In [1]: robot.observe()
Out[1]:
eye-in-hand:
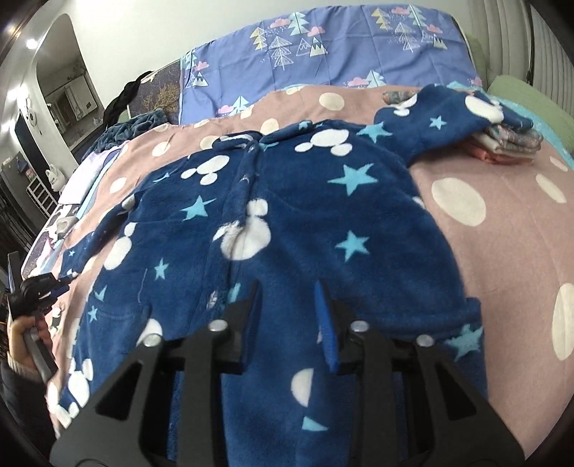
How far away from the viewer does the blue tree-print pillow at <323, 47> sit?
71 centimeters.

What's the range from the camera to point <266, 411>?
11 centimeters.

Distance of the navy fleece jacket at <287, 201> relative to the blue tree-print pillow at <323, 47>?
91 centimeters.

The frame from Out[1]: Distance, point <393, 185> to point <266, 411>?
22 centimeters.

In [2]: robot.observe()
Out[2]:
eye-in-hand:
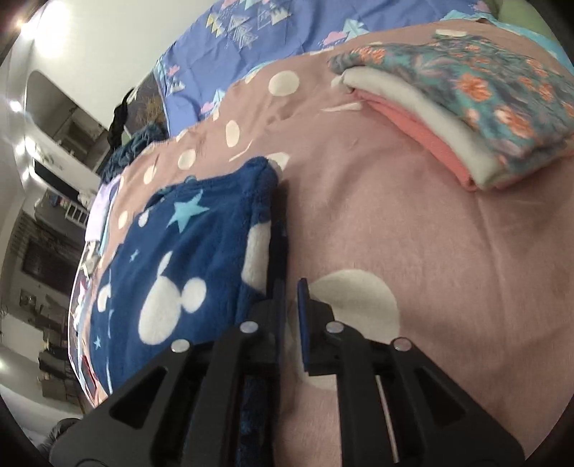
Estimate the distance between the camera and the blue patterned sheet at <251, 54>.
65 centimeters.

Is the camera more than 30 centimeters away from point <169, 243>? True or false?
False.

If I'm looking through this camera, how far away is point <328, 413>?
9 centimeters.

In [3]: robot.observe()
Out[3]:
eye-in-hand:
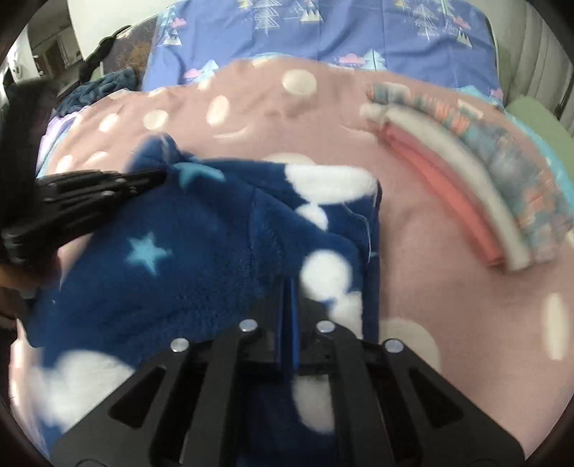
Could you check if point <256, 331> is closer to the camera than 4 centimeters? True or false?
False.

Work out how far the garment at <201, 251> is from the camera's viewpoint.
12 centimeters.

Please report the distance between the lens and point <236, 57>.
62 centimeters.

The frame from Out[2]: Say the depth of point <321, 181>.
17 centimeters.

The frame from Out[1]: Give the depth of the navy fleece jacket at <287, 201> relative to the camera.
23 centimeters.

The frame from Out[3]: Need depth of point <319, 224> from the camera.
12 centimeters.

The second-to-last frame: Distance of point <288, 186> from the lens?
19 centimeters.

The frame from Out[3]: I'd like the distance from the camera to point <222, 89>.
43 centimeters.

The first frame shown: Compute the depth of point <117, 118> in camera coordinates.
102 centimeters.

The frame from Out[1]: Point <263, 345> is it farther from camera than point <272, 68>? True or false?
False.

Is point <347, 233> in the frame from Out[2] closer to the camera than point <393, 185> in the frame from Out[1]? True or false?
True.

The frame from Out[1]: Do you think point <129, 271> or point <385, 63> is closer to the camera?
Point <129, 271>.

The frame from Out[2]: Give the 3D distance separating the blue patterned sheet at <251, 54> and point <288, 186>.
79 centimeters.

